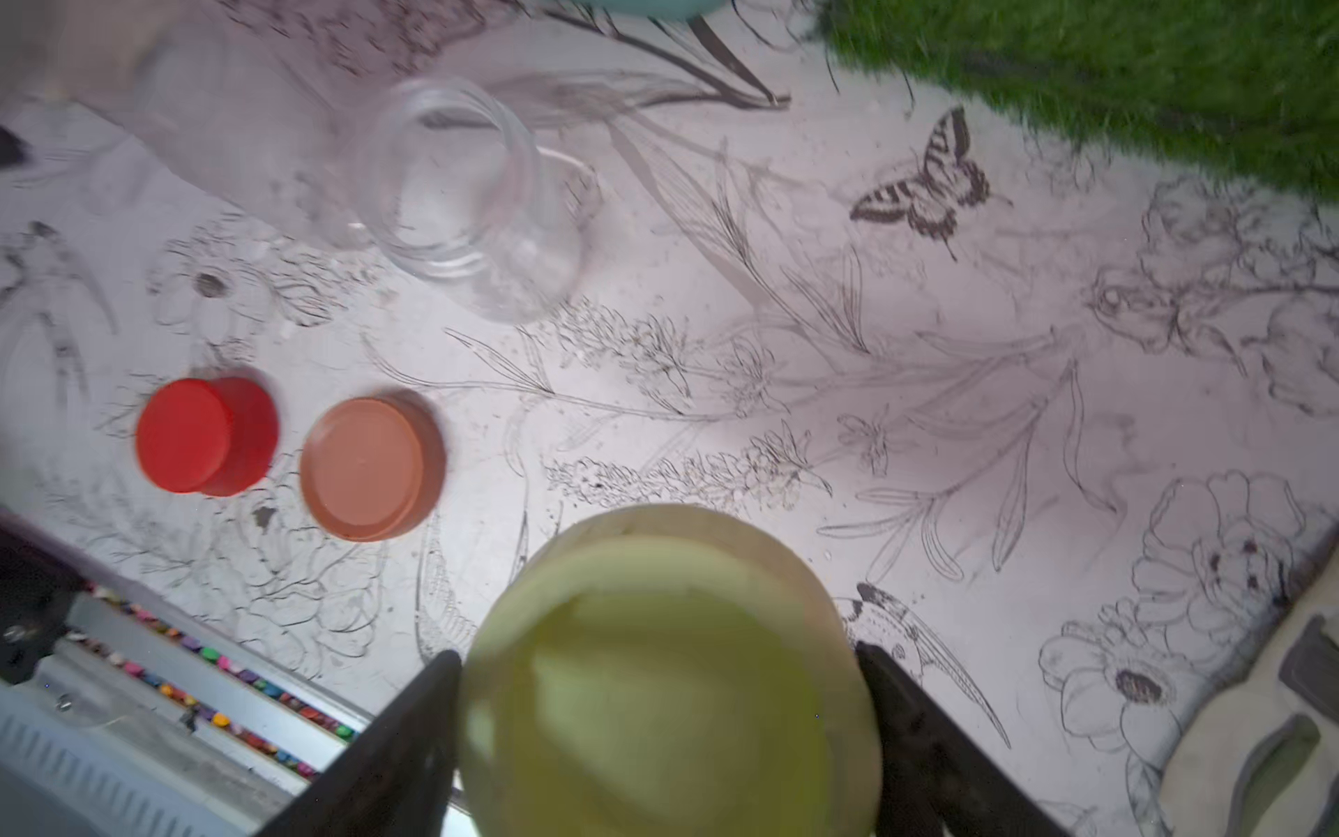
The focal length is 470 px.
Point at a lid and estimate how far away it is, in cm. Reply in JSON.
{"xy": [183, 431], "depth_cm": 28.3}
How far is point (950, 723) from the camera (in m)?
0.073
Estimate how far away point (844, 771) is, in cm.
8.2
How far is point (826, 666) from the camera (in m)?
0.086
